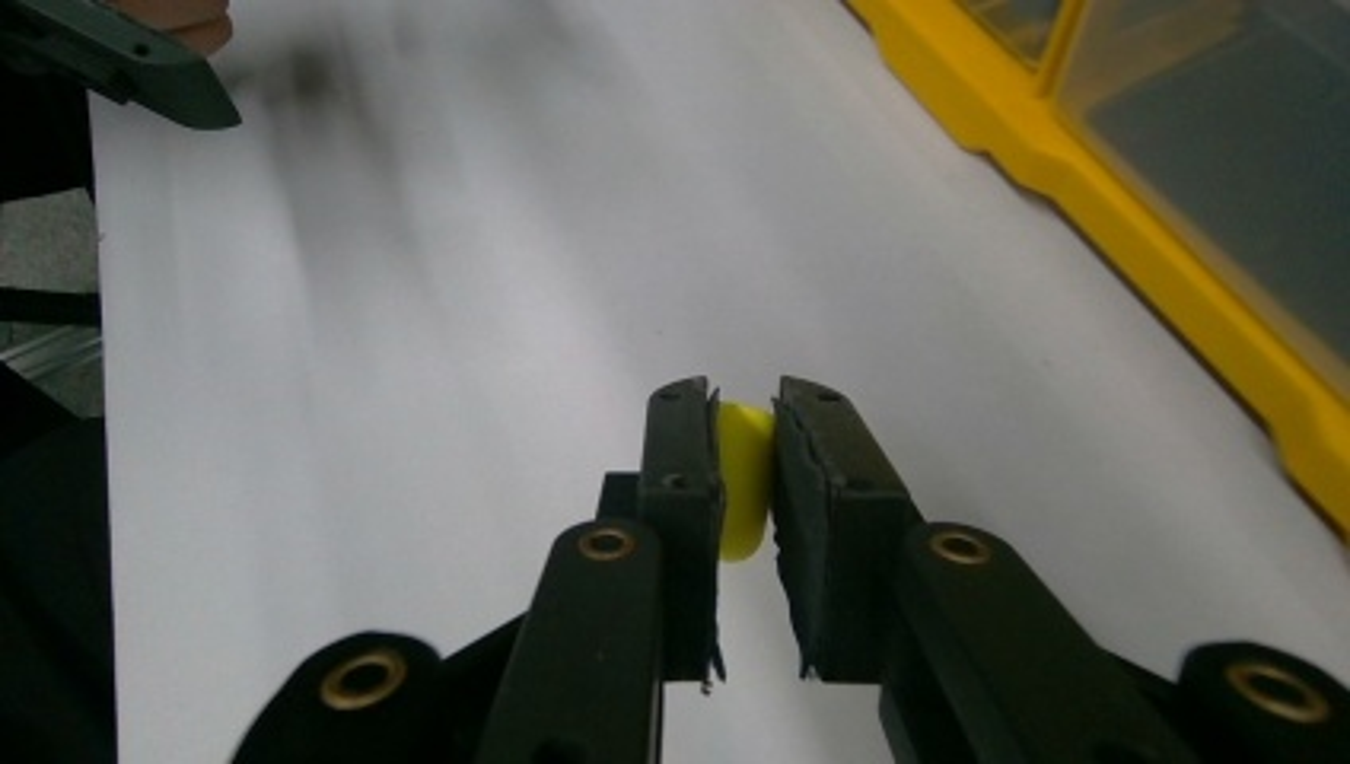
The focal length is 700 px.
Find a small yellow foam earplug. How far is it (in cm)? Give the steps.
Position in the image: (743, 421)
Opposite edges: (745, 405), (745, 555)
Span in pixels = 555 - 405 = 150 px
Physical span: about 2.1 cm
Distance from the camera = focal length * physical span / span in pixels = 700 * 2.1 / 150 = 9.8 cm
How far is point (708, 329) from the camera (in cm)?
20.3
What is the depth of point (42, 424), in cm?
41.7
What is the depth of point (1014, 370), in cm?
18.0
